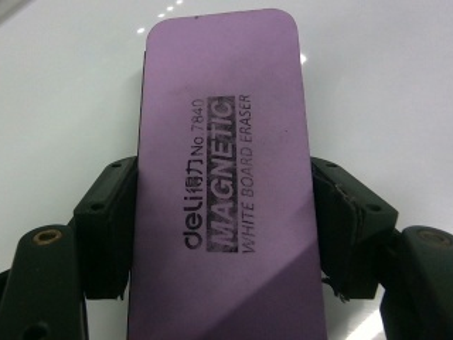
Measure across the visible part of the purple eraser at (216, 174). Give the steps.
Physical size ≈ 4.5 cm
Endpoints: (139, 174), (310, 174)
Size in the image = 310 − 139 = 171 px
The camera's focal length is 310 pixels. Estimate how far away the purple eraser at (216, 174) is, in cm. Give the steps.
Distance = focal length × physical size / size in the image = 310 × 4.5 / 171 = 8.2 cm
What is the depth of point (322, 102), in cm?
12.0
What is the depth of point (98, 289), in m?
0.074
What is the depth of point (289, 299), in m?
0.073
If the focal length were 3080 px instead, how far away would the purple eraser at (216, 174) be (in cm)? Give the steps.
Distance = focal length × physical size / size in the image = 3080 × 4.5 / 171 = 81.1 cm
